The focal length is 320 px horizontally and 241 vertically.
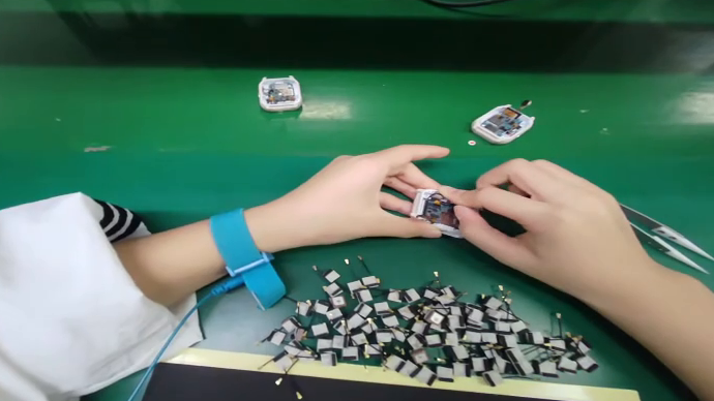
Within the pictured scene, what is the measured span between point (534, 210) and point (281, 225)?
0.445 ft

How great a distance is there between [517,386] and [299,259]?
15.1cm

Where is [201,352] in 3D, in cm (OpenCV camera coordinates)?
(-8.8, 11.4, 17.3)

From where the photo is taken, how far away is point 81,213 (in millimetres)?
132

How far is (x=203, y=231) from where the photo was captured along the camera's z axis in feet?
0.539

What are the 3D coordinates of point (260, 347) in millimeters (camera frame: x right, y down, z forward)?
(-56, 111, 178)

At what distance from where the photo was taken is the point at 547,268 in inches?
7.45

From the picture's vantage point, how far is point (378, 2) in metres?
0.473

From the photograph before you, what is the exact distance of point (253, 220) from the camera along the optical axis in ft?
0.578

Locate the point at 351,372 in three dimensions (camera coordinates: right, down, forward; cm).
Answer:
(-0.4, 12.5, 17.8)

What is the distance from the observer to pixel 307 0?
1.524ft

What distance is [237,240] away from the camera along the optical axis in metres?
0.166

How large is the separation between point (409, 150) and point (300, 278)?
12.8cm

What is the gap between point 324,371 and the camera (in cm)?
17.6

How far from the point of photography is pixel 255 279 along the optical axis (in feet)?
0.587
